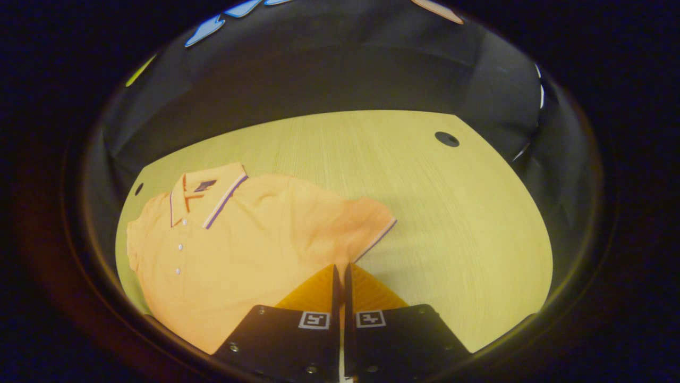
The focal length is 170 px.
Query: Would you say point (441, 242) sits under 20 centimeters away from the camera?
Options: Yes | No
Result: Yes
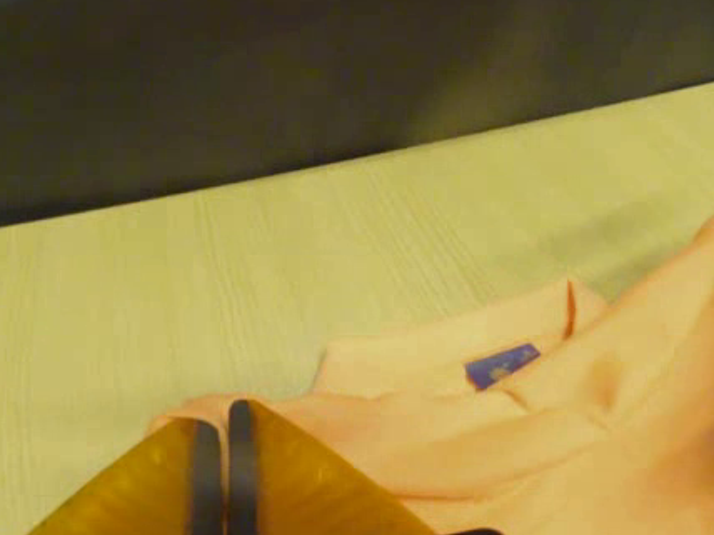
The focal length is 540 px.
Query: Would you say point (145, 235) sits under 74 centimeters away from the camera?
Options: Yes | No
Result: Yes
